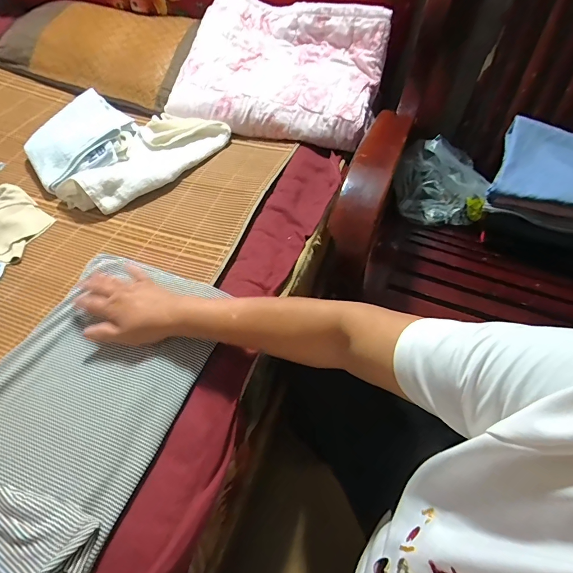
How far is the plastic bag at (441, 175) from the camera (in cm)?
86.5
